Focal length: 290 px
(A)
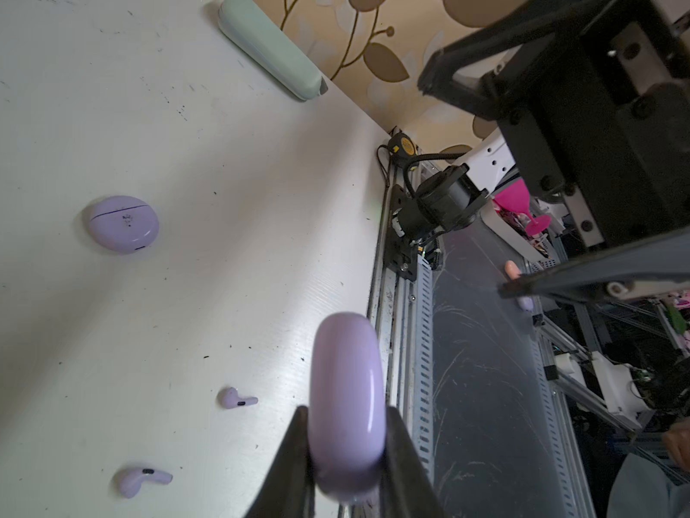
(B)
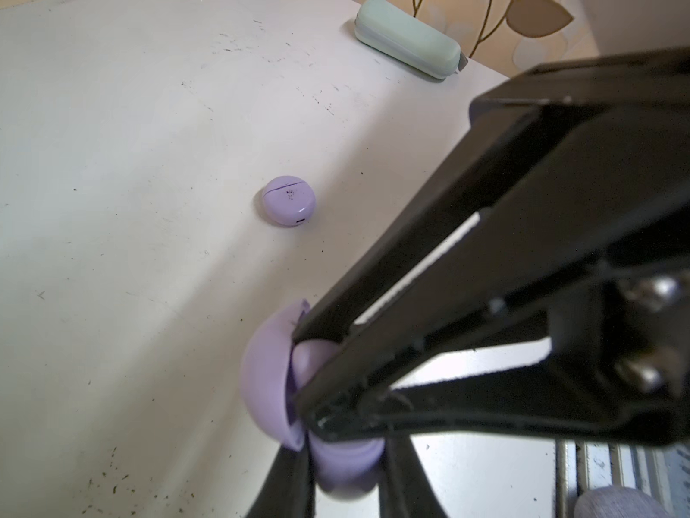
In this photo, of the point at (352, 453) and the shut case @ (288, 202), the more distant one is the shut case @ (288, 202).
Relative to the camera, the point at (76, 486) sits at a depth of 16.3 centimeters.
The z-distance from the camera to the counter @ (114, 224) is 24.1 centimeters.
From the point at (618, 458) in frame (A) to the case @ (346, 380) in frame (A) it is 114.8 centimeters.
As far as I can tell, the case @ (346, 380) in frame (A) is 7.6 centimeters from the camera.
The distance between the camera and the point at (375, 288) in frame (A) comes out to 44.1 centimeters.
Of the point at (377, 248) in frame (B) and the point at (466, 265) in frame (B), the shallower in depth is the point at (466, 265) in frame (B).
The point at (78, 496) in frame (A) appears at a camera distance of 19.4 centimeters.
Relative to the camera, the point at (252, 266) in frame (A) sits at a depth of 33.6 centimeters.
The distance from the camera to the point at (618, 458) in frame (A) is 79.1 centimeters.
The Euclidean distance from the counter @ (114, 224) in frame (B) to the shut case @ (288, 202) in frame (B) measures 14.4 centimeters.
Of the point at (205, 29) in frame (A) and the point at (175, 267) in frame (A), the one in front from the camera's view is the point at (175, 267) in frame (A).
